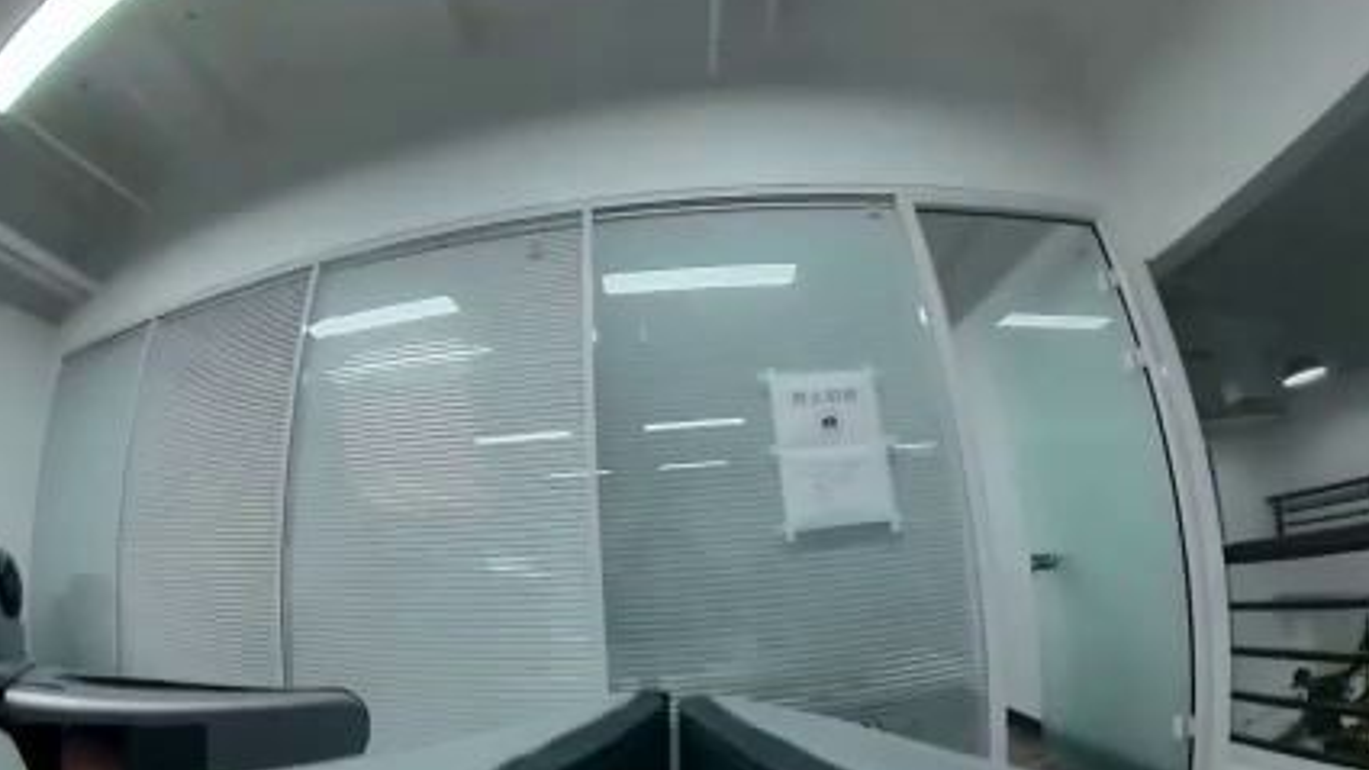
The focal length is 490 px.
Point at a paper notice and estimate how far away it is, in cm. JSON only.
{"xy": [832, 465], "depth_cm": 138.5}
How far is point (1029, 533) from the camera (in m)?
2.211
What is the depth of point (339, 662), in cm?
135.3
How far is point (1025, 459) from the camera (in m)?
2.200
